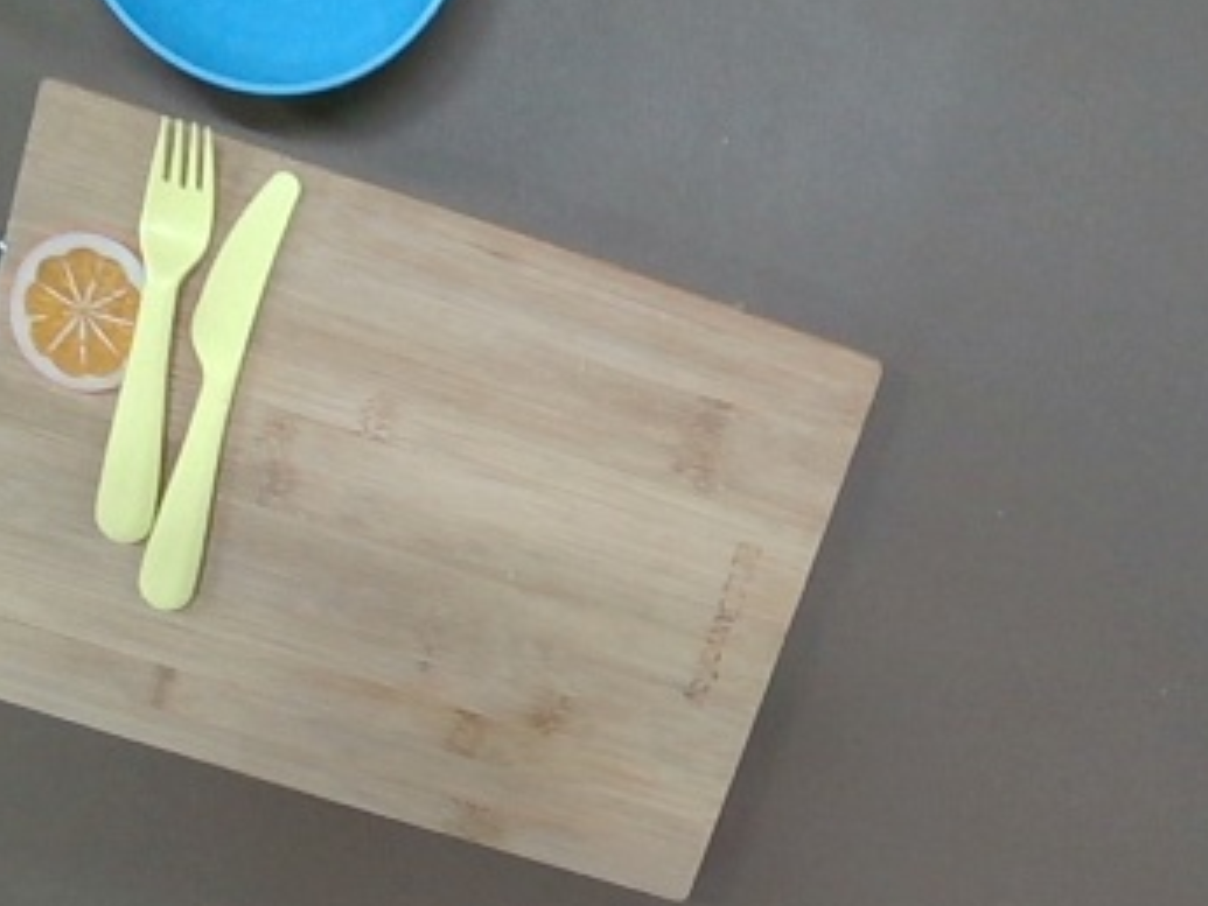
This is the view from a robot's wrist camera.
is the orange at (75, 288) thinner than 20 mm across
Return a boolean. False
